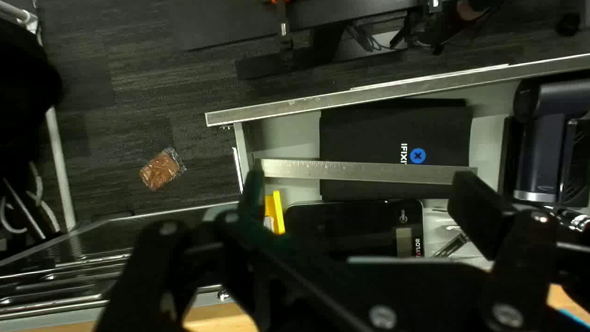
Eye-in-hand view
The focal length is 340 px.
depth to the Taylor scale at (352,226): 0.502 m
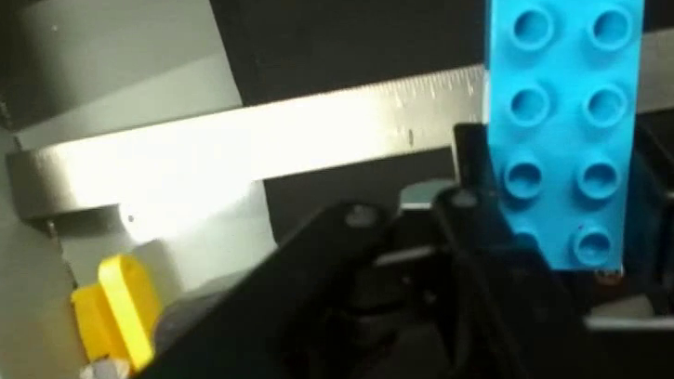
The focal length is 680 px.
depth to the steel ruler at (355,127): 0.261 m
